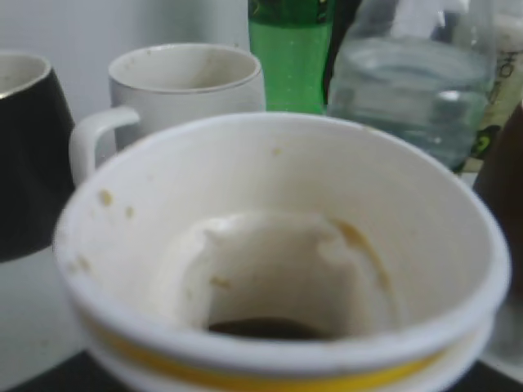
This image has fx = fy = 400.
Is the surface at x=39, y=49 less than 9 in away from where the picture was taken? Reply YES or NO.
NO
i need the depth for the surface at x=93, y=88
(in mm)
about 331 mm
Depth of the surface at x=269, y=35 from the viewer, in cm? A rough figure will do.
about 27 cm
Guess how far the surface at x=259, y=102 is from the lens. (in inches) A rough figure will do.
about 8 in
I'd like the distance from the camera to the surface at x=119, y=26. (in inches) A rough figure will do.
about 13 in
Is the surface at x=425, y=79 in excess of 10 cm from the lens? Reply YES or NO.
YES
